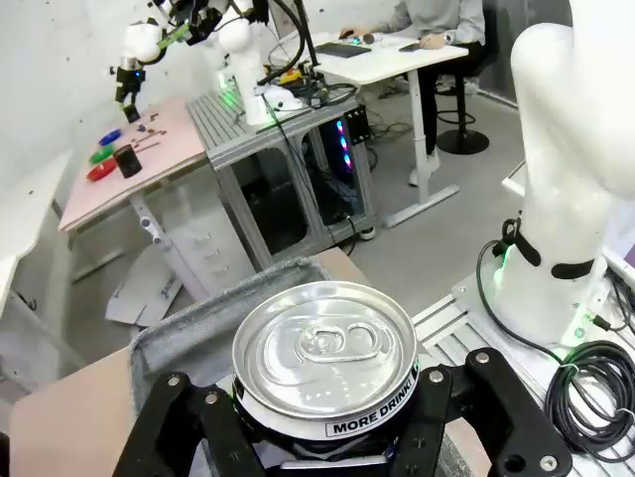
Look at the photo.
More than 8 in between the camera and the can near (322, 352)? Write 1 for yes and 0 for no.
0
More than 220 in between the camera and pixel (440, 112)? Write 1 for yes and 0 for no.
0
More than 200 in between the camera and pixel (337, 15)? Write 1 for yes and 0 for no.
0
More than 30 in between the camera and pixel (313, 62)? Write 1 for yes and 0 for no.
1
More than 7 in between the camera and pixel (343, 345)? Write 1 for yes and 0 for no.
0
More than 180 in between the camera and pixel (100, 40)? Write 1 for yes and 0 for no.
0
